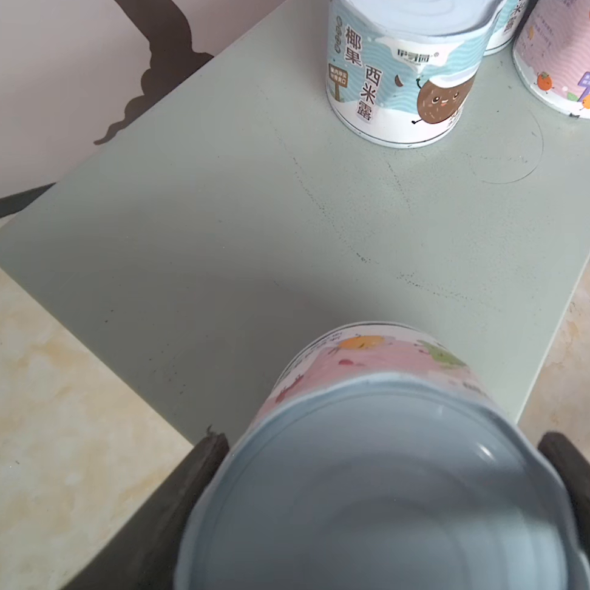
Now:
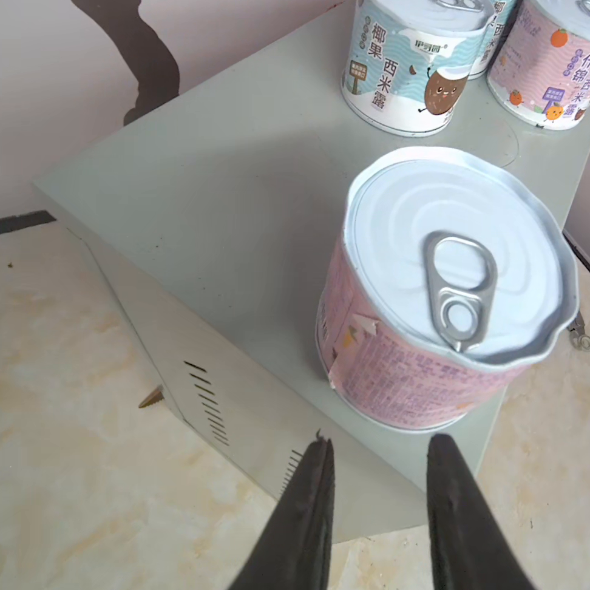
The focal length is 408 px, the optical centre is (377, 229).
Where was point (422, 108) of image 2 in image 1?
[417, 119]
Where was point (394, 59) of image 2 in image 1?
[376, 67]
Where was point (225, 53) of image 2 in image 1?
[236, 0]
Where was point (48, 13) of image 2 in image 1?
out of view
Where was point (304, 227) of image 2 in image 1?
[269, 285]
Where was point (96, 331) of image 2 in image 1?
hidden
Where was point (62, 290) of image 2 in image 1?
hidden
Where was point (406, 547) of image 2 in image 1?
hidden
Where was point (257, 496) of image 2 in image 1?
hidden
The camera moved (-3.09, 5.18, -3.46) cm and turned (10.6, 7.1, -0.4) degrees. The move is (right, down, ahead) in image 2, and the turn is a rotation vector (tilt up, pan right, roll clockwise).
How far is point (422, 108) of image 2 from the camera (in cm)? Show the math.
In image 1: (417, 119)
Lens distortion: small, but non-square pixels can throw off triangulation
Estimated depth ≈ 22.9 cm
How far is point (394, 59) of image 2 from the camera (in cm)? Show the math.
In image 1: (376, 67)
Lens distortion: small, but non-square pixels can throw off triangulation
Estimated depth ≈ 21.3 cm
